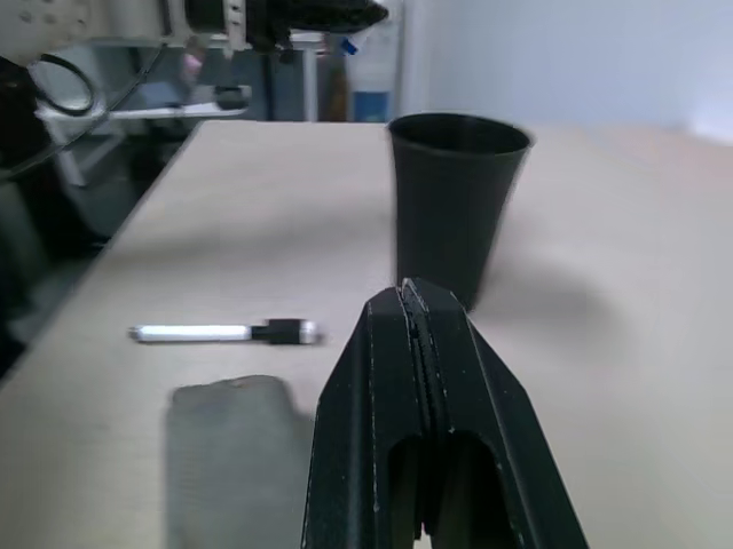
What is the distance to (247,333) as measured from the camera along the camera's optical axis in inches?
9.81

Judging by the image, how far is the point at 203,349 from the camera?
0.810 feet

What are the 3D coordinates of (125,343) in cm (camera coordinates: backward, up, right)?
(-25.1, -3.9, -13.0)

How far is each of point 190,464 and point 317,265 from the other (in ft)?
0.596

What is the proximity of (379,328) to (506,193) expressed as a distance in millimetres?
196

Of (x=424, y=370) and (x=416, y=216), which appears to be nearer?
(x=424, y=370)

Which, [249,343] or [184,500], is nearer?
[184,500]

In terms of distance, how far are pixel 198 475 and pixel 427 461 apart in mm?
118

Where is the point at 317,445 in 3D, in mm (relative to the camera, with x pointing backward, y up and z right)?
(-60, -23, -5)

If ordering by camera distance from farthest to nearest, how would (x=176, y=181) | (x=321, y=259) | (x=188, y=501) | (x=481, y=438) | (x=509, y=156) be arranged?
(x=176, y=181) → (x=321, y=259) → (x=509, y=156) → (x=188, y=501) → (x=481, y=438)

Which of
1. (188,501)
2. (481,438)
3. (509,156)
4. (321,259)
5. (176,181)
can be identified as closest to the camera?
(481,438)

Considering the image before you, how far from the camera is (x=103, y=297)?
0.935ft

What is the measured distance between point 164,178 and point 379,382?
46.0cm

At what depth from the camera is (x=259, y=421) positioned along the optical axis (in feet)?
0.552

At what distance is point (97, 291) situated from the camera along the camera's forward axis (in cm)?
29.2

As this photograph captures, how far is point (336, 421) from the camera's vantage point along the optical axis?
62 millimetres

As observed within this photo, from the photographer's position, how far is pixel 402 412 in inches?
2.37

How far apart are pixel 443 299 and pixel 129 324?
238 mm

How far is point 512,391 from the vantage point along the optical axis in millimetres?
66

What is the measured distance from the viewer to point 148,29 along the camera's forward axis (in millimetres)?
281

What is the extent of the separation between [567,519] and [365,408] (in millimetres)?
28

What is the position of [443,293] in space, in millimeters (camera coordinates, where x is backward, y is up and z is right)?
(-84, -4, 16)
